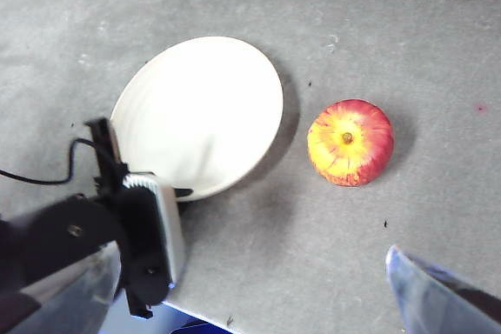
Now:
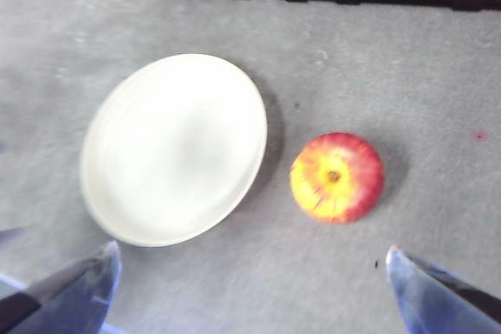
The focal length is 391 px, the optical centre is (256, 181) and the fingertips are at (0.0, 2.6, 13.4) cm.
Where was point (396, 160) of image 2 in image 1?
[403, 131]
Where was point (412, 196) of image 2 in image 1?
[419, 162]
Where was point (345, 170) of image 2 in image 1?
[359, 132]
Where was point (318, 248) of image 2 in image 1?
[331, 210]
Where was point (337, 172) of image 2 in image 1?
[351, 134]
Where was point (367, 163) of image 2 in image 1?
[379, 124]
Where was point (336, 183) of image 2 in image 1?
[350, 144]
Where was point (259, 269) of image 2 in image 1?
[275, 230]
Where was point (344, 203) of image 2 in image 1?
[358, 160]
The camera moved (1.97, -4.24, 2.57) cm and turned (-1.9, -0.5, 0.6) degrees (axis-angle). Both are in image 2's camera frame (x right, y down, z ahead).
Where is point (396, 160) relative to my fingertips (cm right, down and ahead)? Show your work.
Match in image 1: (403, 131)
Lens distortion: small
Corrected for the turn = (403, 131) rotated by (1.9, 0.5, -0.6) degrees = (407, 116)
Disparity in y = 116 - 160 = -44 px
Pixels from centre = 116 - 181 = -65 px
Depth = (focal length * move down - pixels from centre * move ahead) / disparity = (391 * (-4.24) - (-65) * 2.57) / (-44) = (-1657.84 - (-167.05)) / (-44) = -1490.79 / (-44) = 33.9 cm
Right of the camera = (x - centre x) * depth / focal length = (396 - 256) * 33.9 / 391 = 12.1 cm
Down from the camera = (y - centre y) * depth / focal length = (160 - 181) * 33.9 / 391 = -1.8 cm
From the fingertips = (right, down, depth) - fingertips = (12.1, -1.8, 33.9) - (0.0, 2.6, 13.4) = (12.1, -4.4, 20.5) cm
Between the fingers? no
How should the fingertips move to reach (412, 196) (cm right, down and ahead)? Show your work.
Match in image 1: (419, 162)
Lens distortion: small
Corrected for the turn = (419, 162) rotated by (1.9, 0.5, -0.6) degrees = (423, 147)
Disparity in y = 147 - 196 = -49 px
Pixels from centre = 147 - 181 = -34 px
Depth = (focal length * move down - pixels from centre * move ahead) / disparity = (391 * (-4.24) - (-34) * 2.57) / (-49) = (-1657.84 - (-87.38)) / (-49) = -1570.46 / (-49) = 32.1 cm
Right of the camera = (x - centre x) * depth / focal length = (412 - 256) * 32.1 / 391 = 12.8 cm
Down from the camera = (y - centre y) * depth / focal length = (196 - 181) * 32.1 / 391 = 1.2 cm
From the fingertips = (right, down, depth) - fingertips = (12.8, 1.2, 32.1) - (0.0, 2.6, 13.4) = (12.8, -1.4, 18.7) cm
Between the fingers? no
